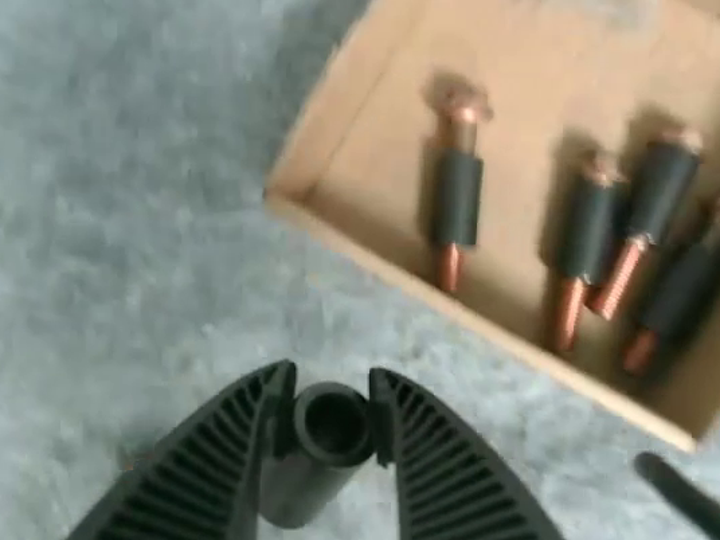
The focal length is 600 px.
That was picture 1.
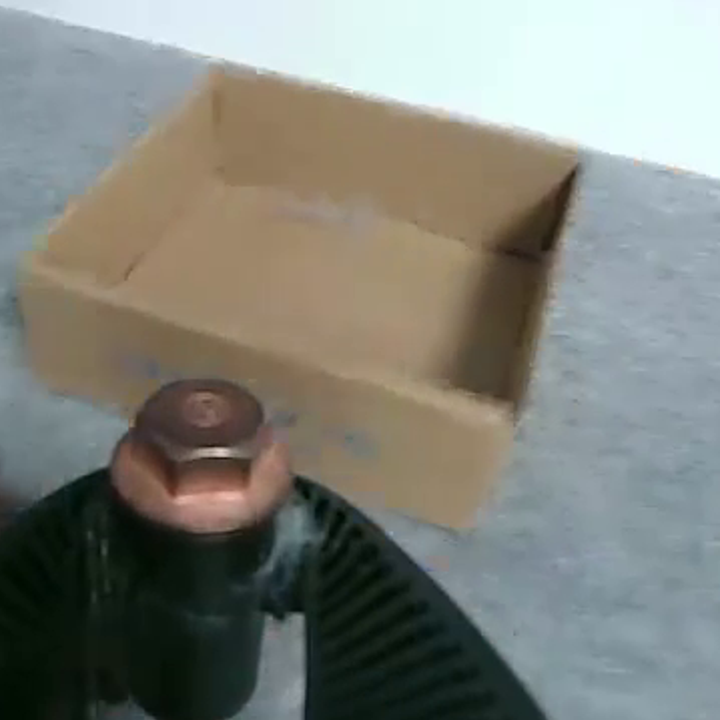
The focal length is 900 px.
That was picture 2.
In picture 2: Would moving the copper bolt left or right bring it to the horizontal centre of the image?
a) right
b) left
a)
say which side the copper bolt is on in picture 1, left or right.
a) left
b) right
b)
